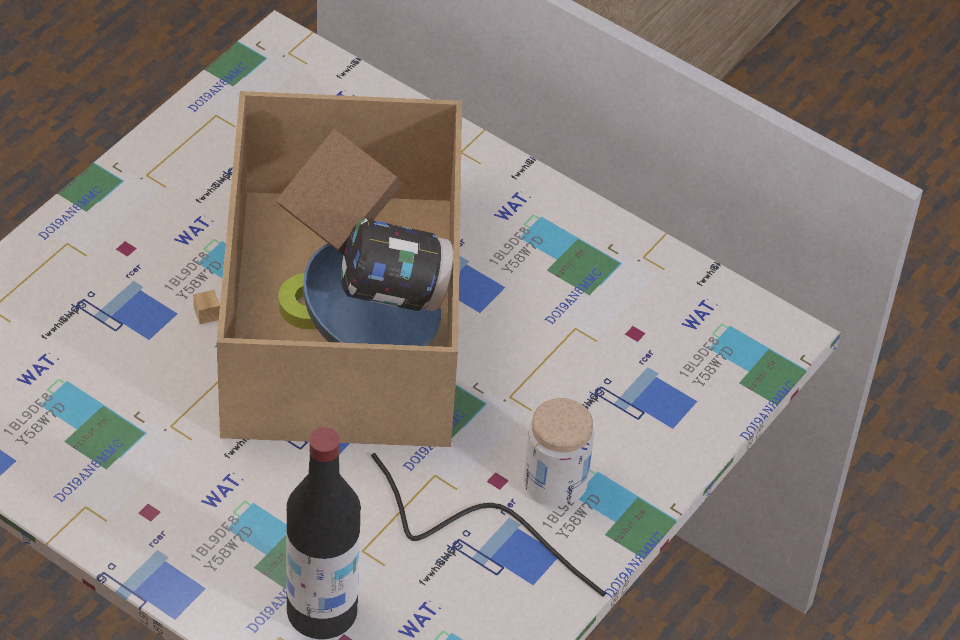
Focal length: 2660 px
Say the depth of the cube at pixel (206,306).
It's 3.1 meters away.
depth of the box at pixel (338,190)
Maybe 3.0 meters.
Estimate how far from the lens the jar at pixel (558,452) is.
It's about 2.9 meters away.
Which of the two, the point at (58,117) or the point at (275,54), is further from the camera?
It's the point at (58,117).
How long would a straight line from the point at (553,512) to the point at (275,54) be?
They're about 0.8 meters apart.
